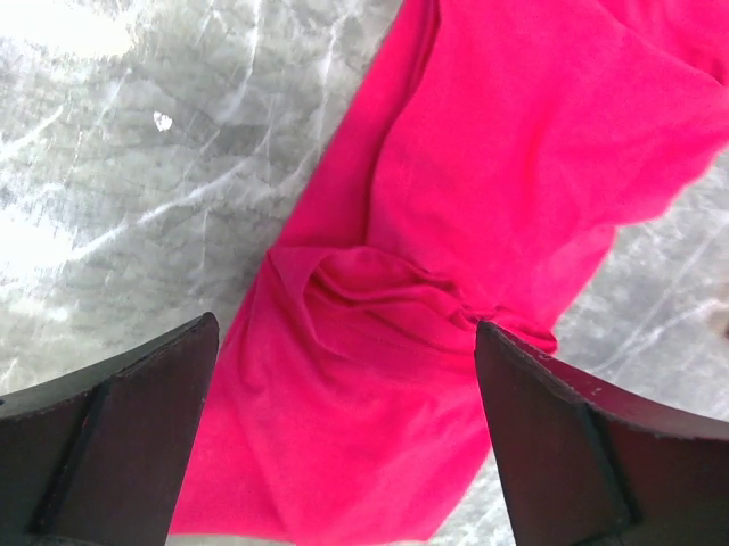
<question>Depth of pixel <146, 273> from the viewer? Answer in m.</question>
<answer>0.19 m</answer>
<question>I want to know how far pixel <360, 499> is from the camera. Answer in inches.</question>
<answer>11 in</answer>
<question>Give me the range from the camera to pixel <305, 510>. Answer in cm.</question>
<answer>26 cm</answer>
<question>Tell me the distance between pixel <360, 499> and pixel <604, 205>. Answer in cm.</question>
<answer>23 cm</answer>
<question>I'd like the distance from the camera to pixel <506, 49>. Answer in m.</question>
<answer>0.22 m</answer>
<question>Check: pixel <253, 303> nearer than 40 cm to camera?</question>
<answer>yes</answer>
